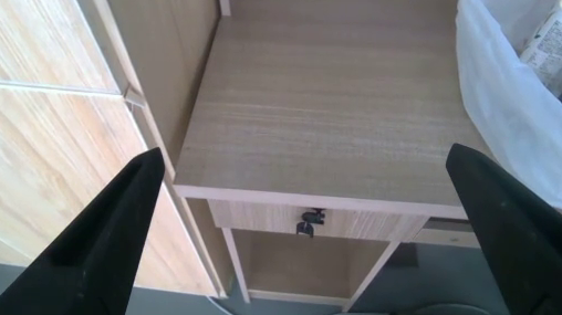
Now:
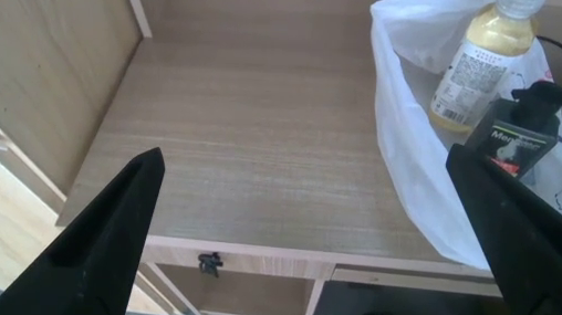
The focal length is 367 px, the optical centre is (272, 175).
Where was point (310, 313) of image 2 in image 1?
[364, 286]
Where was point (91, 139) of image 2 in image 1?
[187, 108]
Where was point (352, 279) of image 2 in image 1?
[432, 240]
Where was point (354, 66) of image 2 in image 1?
[427, 42]
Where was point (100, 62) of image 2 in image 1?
[195, 35]
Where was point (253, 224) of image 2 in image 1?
[361, 181]
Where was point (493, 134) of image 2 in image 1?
out of view
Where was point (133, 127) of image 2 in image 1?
[229, 96]
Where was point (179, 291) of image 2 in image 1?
[241, 265]
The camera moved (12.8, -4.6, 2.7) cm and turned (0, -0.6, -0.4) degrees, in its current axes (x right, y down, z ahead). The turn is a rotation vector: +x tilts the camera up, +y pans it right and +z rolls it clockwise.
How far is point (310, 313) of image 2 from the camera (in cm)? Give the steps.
In image 1: (364, 286)
Lens distortion: small
With the camera's turn undone = (364, 286) rotated by (0, 0.6, 0.4) degrees = (367, 287)
Disparity in x = 367 - 310 = 57 px
Pixels from centre = 367 - 272 = 95 px
Depth = (focal length * move right - pixels from centre * move ahead) / disparity = (367 * 12.8 - 95 * 2.7) / 57 = (4697.6 - 256.5) / 57 = 4441.1 / 57 = 77.9 cm
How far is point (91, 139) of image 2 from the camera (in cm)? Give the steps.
In image 1: (187, 108)
Lens distortion: small
With the camera's turn undone = (187, 108) rotated by (0, 0.6, 0.4) degrees = (192, 108)
Disparity in x = 192 - 91 = 101 px
Pixels from centre = 192 - 272 = -80 px
Depth = (focal length * move right - pixels from centre * move ahead) / disparity = (367 * 12.8 - (-80) * 2.7) / 101 = (4697.6 - (-216)) / 101 = 4913.6 / 101 = 48.6 cm
